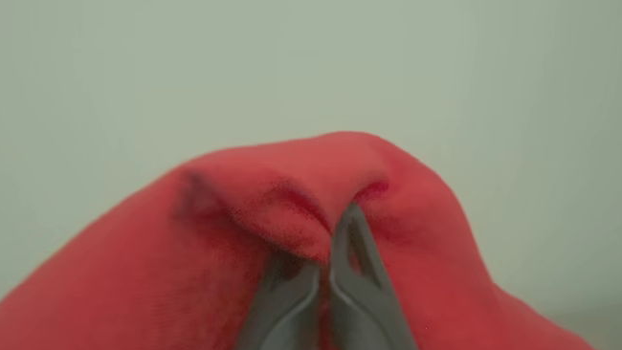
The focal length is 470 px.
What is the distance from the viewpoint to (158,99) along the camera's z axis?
0.651m

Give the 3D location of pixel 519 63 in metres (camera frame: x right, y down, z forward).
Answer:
(0.308, -0.166, 0.696)

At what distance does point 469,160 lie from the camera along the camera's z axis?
72.5 centimetres

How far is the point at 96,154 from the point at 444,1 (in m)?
0.531

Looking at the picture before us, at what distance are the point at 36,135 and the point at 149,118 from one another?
0.150 meters

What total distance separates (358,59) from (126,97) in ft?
1.062

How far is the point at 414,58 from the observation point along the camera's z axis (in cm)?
67.9

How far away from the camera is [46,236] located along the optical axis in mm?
665

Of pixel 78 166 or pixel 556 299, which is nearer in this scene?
pixel 78 166

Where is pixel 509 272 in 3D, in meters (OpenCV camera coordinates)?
(0.327, 0.160, 0.774)

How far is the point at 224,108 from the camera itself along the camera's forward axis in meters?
0.664

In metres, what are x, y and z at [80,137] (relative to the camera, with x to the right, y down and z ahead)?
(-0.315, -0.052, 0.646)

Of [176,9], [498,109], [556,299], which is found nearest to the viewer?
[176,9]

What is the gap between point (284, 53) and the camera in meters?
0.657

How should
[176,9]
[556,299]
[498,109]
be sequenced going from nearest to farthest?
[176,9], [498,109], [556,299]

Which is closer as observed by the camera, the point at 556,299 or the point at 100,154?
the point at 100,154

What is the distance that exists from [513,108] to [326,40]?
0.995 feet

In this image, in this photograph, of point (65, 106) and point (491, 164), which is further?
point (491, 164)

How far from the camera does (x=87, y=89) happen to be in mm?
635

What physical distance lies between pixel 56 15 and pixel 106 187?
0.770 ft

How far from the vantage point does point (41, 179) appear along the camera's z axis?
2.131 feet

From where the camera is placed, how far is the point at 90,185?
0.661 m

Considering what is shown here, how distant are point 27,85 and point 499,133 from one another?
67.4 cm
